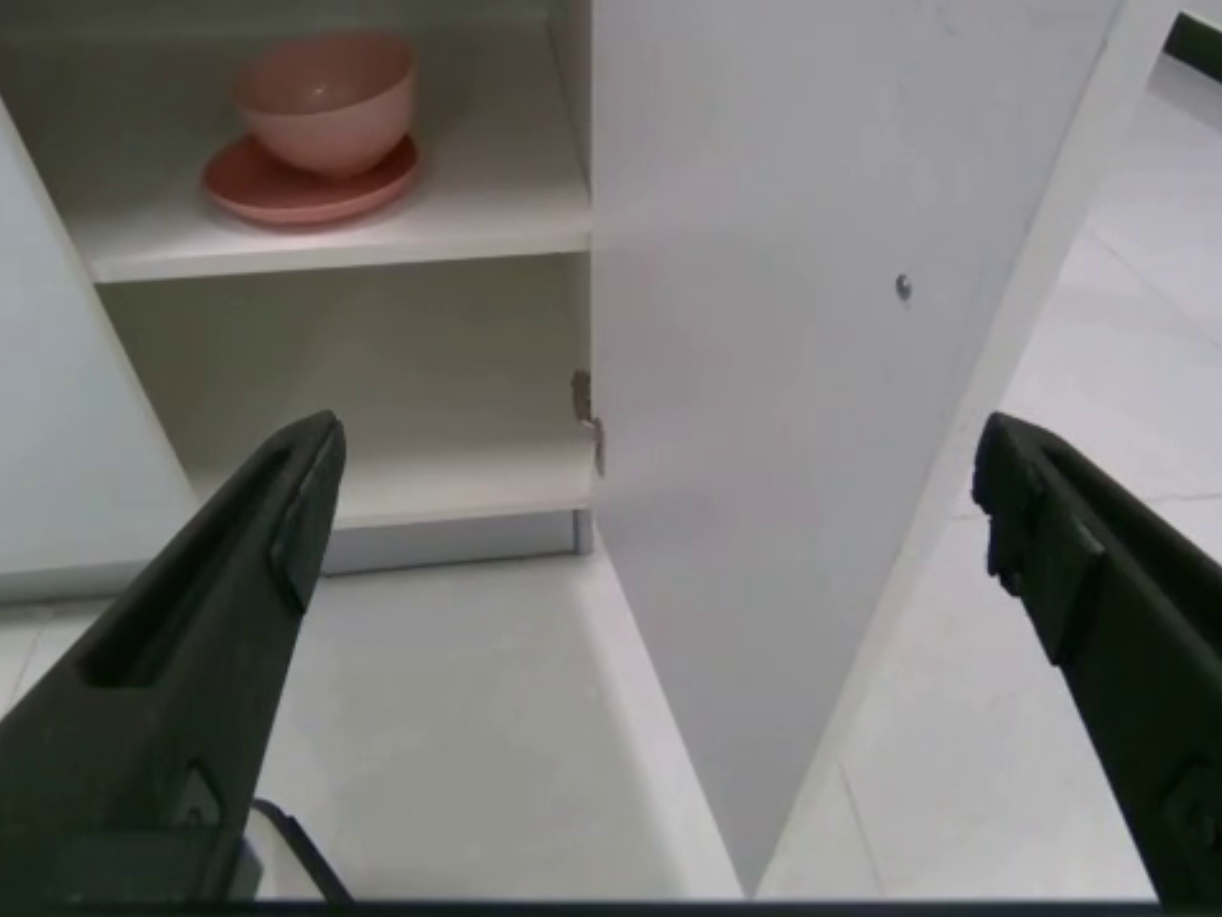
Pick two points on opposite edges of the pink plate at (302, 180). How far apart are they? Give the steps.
Real size ≈ 16.6 cm
Opposite edges: (204, 179), (411, 183)
Size in pixels = √((411 − 204)² + (183 − 179)²) = 207 px
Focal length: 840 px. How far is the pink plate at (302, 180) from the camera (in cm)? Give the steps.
Distance from the camera = focal length × real size ÷ size in pixels = 840 × 16.6 ÷ 207 = 67.4 cm
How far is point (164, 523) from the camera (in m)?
0.770
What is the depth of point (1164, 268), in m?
1.329
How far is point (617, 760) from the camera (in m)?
0.770
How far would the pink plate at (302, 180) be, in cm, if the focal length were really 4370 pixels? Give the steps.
Distance from the camera = focal length × real size ÷ size in pixels = 4370 × 16.6 ÷ 207 = 350.4 cm
